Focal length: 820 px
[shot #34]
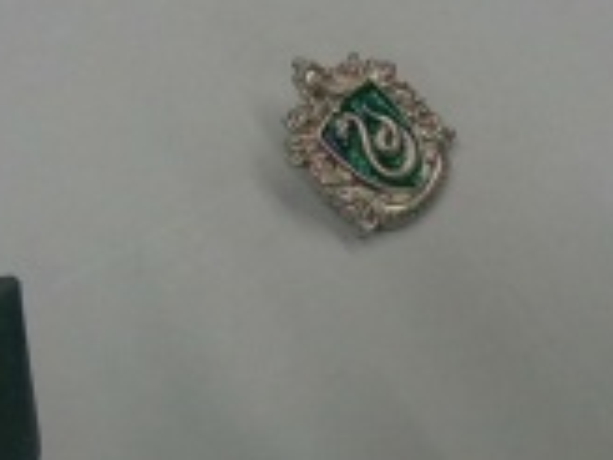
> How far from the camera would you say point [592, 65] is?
189 mm
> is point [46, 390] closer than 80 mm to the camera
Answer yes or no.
no
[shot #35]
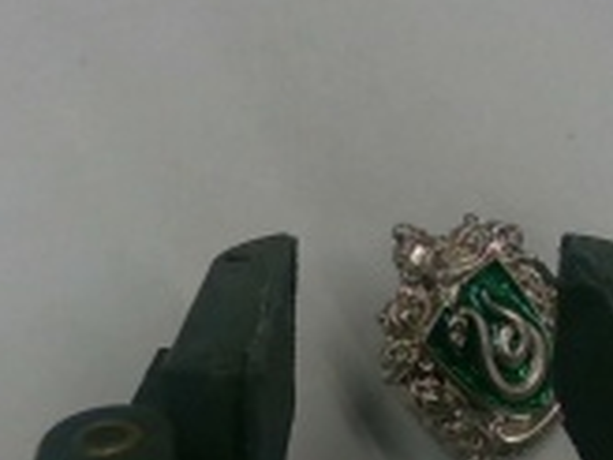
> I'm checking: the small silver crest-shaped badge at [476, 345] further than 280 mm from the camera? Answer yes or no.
no
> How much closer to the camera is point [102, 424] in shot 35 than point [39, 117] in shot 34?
111 mm
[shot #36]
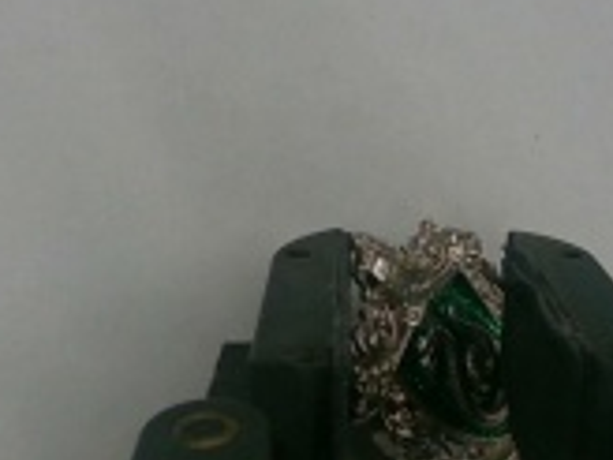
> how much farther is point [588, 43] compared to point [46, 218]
34 mm
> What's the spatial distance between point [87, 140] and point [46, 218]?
13 mm
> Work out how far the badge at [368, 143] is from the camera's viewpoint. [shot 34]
166 mm
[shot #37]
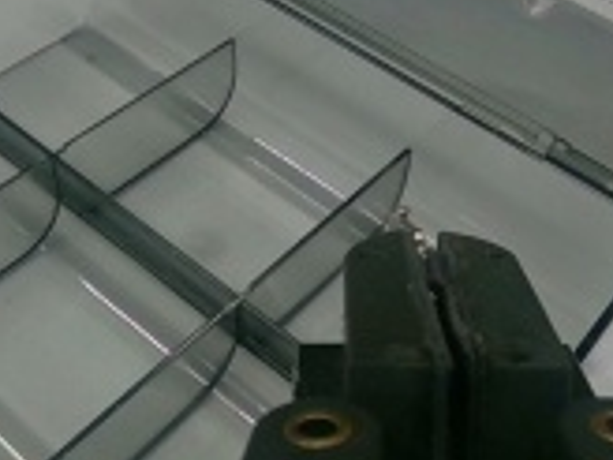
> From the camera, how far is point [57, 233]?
204 mm
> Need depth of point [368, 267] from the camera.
96 mm
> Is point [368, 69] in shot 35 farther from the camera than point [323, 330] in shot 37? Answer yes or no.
no
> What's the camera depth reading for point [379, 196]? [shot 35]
141 mm
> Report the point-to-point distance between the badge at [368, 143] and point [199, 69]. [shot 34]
47 mm
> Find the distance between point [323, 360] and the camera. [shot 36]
71 mm
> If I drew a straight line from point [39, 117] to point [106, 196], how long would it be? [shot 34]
26 mm
